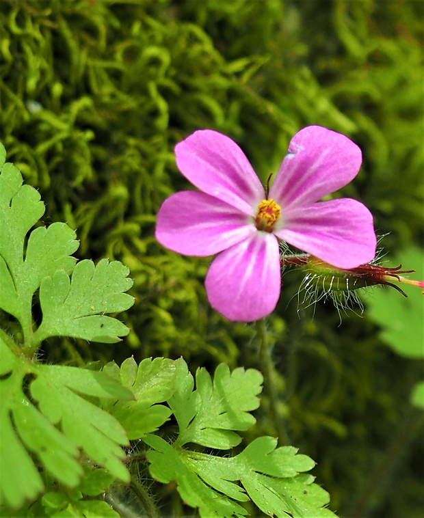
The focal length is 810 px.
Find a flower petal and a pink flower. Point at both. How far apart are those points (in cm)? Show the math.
Flower petal: at (332, 232), depth ≈ 5.7 cm
Pink flower: at (265, 216), depth ≈ 6.1 cm
Offset across the image ≈ 0.5 cm
Depth offset = 6.1 - 5.7 = 0.4 cm
Distance = √(offset across the image² + depth offset²) = √(0.5² + 0.4²) = 0.6 cm
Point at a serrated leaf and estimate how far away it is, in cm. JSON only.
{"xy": [83, 423], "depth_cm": 5.0}
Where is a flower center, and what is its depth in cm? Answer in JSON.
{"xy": [267, 215], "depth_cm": 6.1}
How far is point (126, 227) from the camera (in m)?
0.074
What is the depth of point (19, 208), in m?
0.056
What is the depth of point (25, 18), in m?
0.072
